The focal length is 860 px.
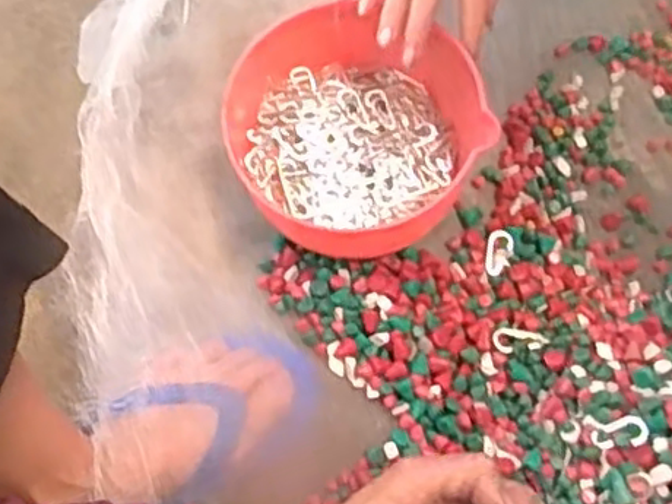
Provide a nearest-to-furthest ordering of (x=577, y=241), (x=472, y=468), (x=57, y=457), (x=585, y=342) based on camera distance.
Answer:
1. (x=472, y=468)
2. (x=57, y=457)
3. (x=585, y=342)
4. (x=577, y=241)

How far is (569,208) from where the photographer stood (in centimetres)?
69.5

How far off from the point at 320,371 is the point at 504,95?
0.284 metres

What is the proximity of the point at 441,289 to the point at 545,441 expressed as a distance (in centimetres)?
13.6

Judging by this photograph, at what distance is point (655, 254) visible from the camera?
68.3 cm

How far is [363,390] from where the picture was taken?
62.7 centimetres

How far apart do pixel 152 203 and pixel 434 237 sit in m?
0.224

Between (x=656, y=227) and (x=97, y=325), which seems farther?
(x=656, y=227)

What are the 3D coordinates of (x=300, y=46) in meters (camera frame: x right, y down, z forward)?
(-0.028, -0.159, 0.672)

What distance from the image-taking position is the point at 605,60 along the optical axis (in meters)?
0.737

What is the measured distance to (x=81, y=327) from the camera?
56.4cm

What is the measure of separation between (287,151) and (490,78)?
0.628 feet

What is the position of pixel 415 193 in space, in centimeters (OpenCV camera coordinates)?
(6.1, -4.5, 66.5)

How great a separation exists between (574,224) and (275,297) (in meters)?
0.244

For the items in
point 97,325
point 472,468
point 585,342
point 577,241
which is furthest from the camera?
point 577,241

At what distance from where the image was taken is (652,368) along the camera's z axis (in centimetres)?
59.8

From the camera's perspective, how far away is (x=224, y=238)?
2.222ft

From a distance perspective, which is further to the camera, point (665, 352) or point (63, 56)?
point (63, 56)

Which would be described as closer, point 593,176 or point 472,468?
point 472,468

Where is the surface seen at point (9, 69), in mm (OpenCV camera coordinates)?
(-345, -193, 908)

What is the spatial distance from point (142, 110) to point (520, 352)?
1.216ft

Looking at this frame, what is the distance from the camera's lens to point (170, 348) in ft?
1.965

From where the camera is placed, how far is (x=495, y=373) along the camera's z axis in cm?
62.4
